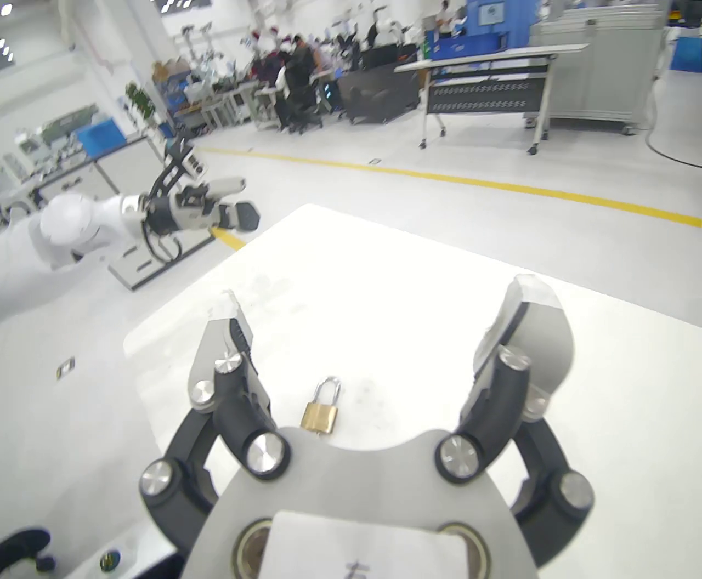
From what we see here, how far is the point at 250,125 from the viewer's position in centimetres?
652.4

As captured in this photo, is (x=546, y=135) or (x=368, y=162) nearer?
(x=546, y=135)

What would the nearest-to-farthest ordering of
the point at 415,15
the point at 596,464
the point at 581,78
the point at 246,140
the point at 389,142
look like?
the point at 596,464
the point at 581,78
the point at 389,142
the point at 415,15
the point at 246,140

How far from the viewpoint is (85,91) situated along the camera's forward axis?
13.773 ft

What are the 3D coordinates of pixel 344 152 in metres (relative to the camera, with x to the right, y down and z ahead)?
(-0.154, -1.726, 3.645)

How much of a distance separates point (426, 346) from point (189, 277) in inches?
97.37

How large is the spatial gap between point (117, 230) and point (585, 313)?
69.1 cm

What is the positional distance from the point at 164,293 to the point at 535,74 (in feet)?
11.837

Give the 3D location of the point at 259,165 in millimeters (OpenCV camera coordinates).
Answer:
(-1521, -1750, 4098)

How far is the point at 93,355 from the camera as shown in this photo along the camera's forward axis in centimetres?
180.5

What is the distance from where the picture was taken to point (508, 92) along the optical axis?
2.163 m

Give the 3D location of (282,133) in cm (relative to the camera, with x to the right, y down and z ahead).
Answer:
(-154.3, -299.9, 541.7)

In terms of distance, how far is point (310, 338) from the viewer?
46.3 centimetres

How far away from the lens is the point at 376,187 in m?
2.589

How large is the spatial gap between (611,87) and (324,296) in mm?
3252

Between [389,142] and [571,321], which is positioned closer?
[571,321]

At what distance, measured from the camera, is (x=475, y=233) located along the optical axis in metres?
1.712

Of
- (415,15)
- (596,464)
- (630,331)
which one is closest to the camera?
(596,464)

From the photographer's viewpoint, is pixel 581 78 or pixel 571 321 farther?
pixel 581 78

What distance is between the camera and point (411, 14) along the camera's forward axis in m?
4.602

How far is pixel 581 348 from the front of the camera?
34.4cm

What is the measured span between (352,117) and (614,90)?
360.2 cm

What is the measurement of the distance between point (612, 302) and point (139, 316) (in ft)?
8.977
